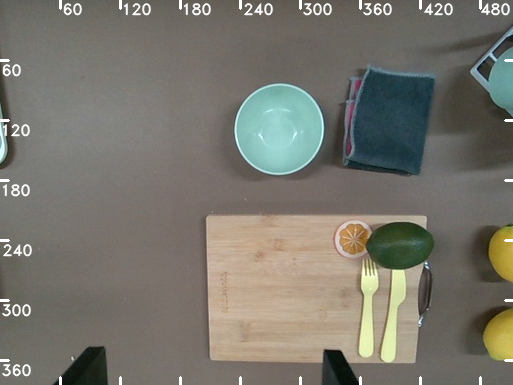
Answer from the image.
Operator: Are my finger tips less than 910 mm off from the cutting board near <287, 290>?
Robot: Yes.
